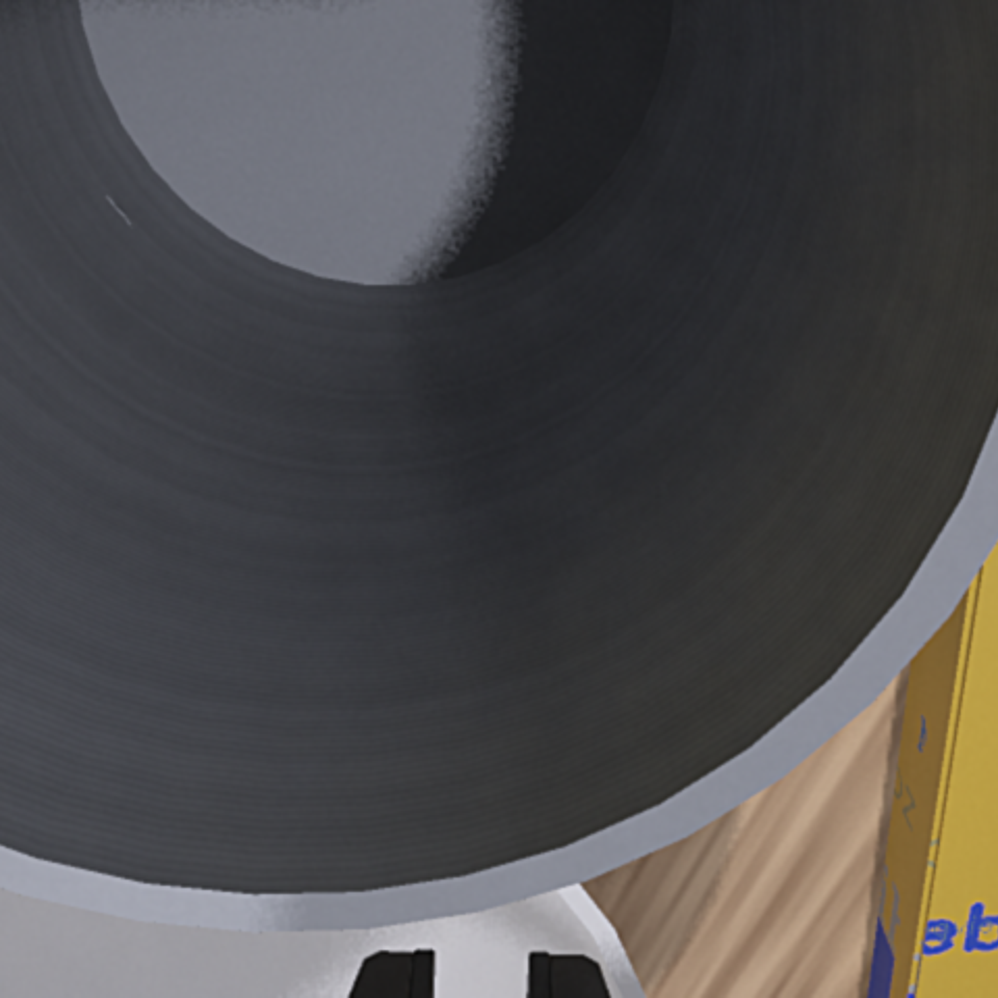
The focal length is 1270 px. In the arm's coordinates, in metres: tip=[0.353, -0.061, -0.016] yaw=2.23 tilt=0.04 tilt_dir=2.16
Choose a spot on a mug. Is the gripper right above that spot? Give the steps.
Mug: at (337, 416)
Where the gripper would land: (472, 585)
Error right in the image ≈ -0.015 m
Error up in the image ≈ 0.049 m
Image right, in the arm's axes = (cos(yaw), sin(yaw)) = (cos(2.23), sin(2.23)) = (-0.612, 0.790)
Image up, in the arm's axes = (-sin(yaw), cos(yaw)) = (-0.790, -0.612)
Move = error right · image right + error up · image up = -0.015 · (-0.612, 0.790) + 0.049 · (-0.790, -0.612) = (-0.030, -0.042) m
Target = tip + move = (0.353, -0.061) + (-0.030, -0.042) = (0.323, -0.103) m
Length of the move = √((-0.030)² + (-0.042)²) = 0.052 m
Lined up (within 0.02 m)? 0.052 ≥ 0.02, so no
